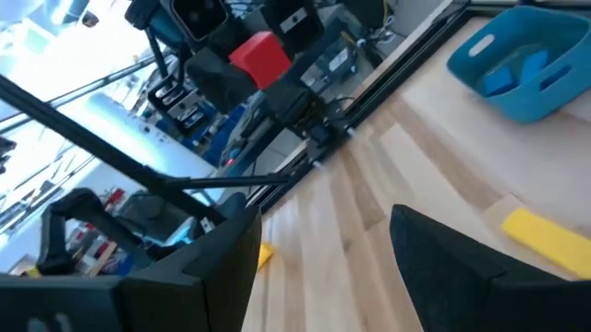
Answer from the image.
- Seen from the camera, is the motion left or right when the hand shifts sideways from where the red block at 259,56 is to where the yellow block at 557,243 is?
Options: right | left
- right
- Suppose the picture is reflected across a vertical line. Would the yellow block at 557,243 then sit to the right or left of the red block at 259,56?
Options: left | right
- left
